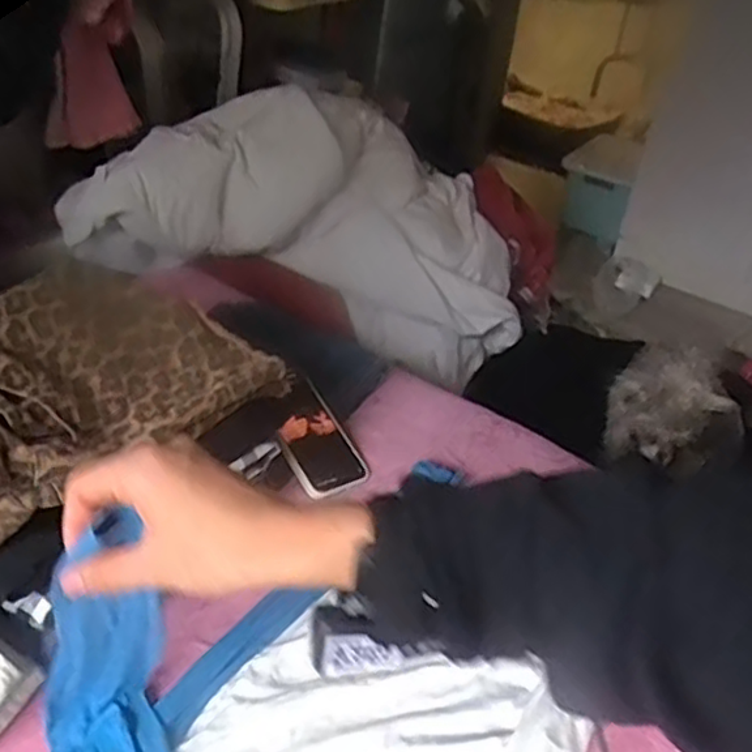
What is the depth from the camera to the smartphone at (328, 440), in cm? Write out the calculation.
Edge pixels: (297, 383), (359, 484)
Physical span across the line of sight ≈ 13.3 cm
Span in pixels = √((359 - 297)² + (484 - 383)²) = 119 px
Focal length ≈ 780 px
Depth = focal length × physical span / span in pixels = 780 × 13.3 / 119 = 87.2 cm
